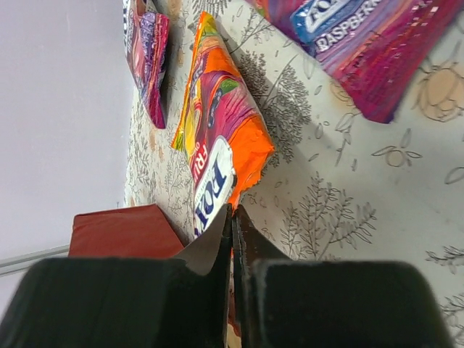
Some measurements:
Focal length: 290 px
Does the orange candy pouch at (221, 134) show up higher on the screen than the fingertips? Yes.
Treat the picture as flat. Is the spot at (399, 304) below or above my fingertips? The spot at (399, 304) appears below the fingertips in the picture.
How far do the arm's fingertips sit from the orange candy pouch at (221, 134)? Something like 4.2 cm.
